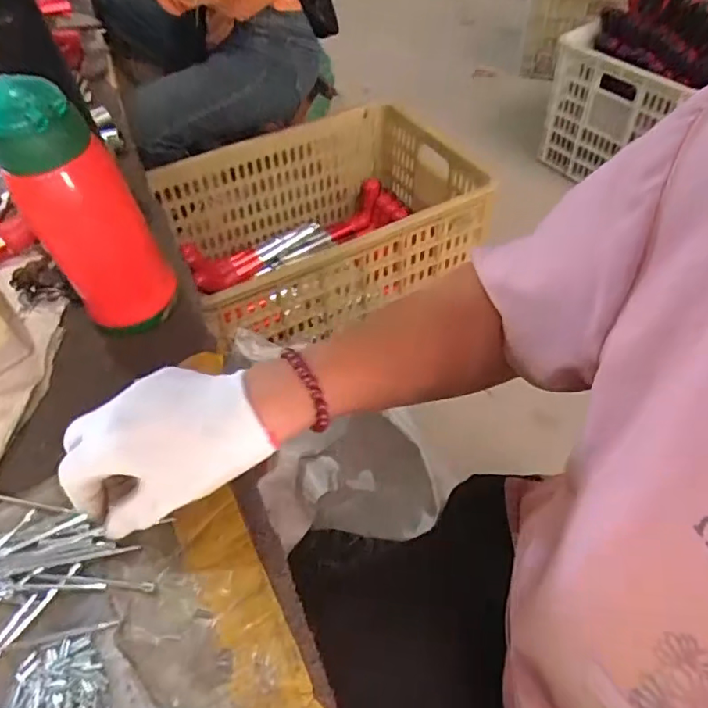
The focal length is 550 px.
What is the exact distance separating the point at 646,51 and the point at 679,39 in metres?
0.076

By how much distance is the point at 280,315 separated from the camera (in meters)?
1.012

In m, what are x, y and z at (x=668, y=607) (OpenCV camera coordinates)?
(0.133, 0.108, 0.235)

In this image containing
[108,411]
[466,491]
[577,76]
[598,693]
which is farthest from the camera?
[577,76]

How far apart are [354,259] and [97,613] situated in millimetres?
743

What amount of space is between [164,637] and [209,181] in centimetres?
109.7

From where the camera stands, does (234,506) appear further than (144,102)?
No

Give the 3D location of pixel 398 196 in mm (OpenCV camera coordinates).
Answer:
(116, -406, 1428)

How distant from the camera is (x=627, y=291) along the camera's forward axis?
264mm

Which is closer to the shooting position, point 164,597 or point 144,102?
point 164,597

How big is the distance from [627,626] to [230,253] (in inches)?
50.34

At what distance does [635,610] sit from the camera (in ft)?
0.815

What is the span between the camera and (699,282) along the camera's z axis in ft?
0.721

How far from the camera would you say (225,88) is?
135.5 centimetres

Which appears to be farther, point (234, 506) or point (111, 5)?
point (111, 5)

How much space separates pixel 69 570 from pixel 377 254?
2.537 ft

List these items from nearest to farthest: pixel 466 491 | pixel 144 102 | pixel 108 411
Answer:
1. pixel 108 411
2. pixel 466 491
3. pixel 144 102

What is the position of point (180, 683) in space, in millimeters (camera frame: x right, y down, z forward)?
(-101, 192, 322)

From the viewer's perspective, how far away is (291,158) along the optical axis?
131.5 centimetres

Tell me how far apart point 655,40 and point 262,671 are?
65.04 inches

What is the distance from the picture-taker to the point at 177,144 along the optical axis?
1.266 meters

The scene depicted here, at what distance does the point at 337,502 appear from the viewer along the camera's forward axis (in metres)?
0.731

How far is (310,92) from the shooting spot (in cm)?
145.2
